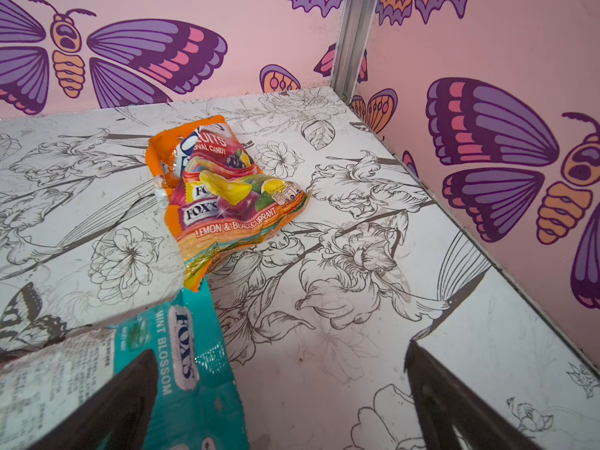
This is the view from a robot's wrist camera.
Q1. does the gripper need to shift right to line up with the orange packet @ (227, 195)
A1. No

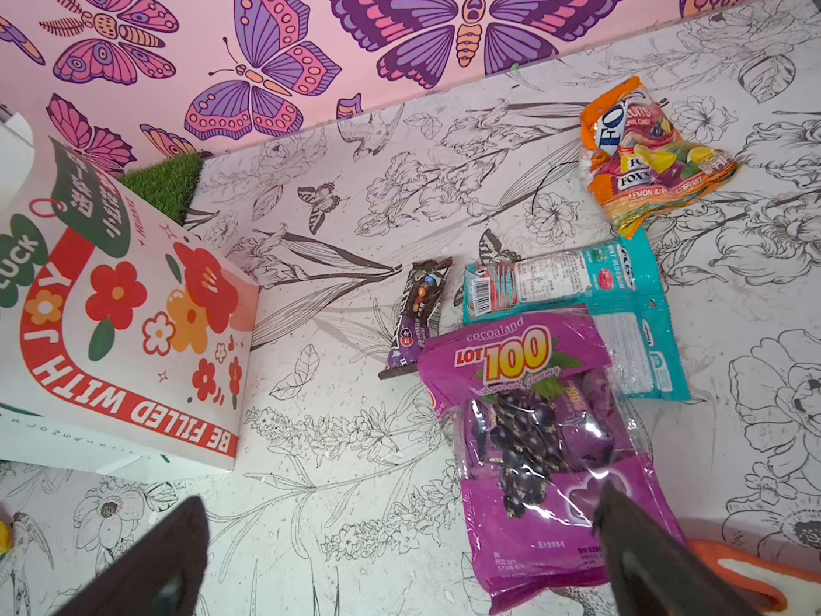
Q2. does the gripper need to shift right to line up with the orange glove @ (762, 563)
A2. Yes

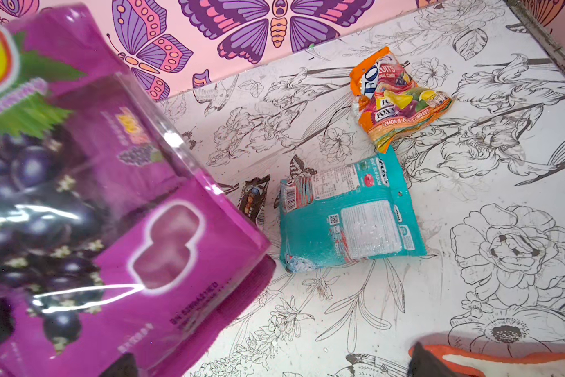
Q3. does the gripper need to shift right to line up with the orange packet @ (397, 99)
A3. Yes

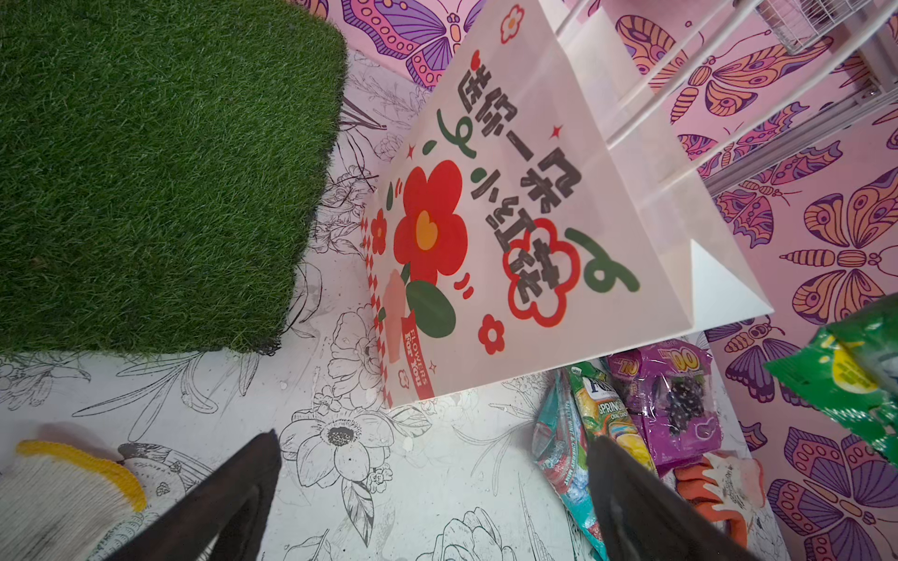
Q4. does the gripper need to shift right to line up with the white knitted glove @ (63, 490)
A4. No

